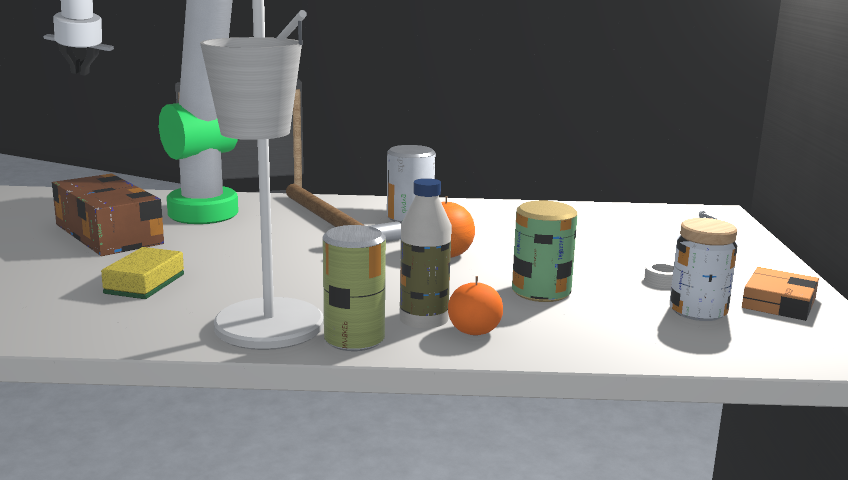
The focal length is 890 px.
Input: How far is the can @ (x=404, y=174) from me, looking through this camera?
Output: About 53.2 inches.
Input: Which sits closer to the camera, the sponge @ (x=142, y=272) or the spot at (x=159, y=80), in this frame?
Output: The sponge @ (x=142, y=272).
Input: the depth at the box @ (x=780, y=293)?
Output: About 41.6 inches.
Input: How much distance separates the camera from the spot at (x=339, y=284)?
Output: About 36.2 inches.
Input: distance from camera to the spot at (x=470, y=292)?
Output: About 38.2 inches.
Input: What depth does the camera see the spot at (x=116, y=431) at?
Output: About 97.6 inches.
